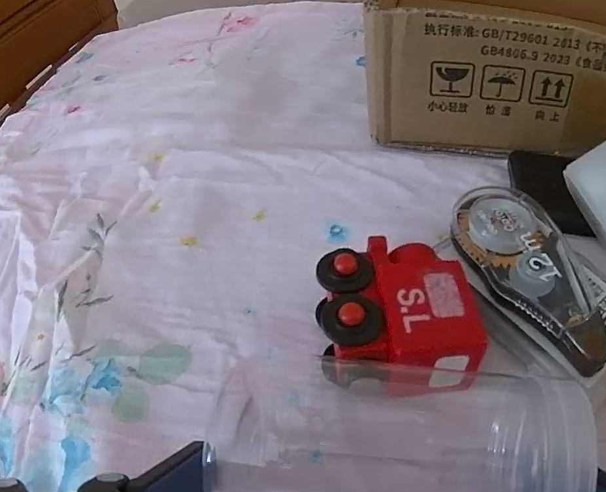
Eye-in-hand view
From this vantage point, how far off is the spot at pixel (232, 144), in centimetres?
26.5cm or so.
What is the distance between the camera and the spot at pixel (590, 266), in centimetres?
Around 17.4cm.
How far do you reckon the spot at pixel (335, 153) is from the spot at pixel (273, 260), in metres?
Around 0.075m, point to point.
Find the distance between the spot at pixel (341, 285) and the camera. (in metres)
About 0.155m.
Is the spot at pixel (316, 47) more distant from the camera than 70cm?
No.
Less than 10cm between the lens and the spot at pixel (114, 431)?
No.
